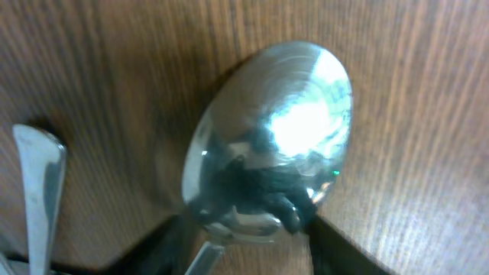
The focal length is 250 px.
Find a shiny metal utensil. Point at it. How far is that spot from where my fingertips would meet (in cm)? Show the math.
Where the fingertips would meet: at (241, 227), depth ≈ 9.5 cm
Shiny metal utensil: at (267, 150), depth ≈ 7.1 cm
Ahead = object depth - fingertip depth = 7.1 - 9.5 = -2.4 cm
Right of the fingertips ≈ 0.7 cm
Down from the fingertips ≈ -3.1 cm
Straight-line distance = sqrt(ahead^2 + right^2 + down^2) = sqrt((-2.4)^2 + 0.7^2 + (-3.1)^2) = 4.0 cm
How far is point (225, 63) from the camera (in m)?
0.07
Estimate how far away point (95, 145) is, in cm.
9.2
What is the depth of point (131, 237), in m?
0.12
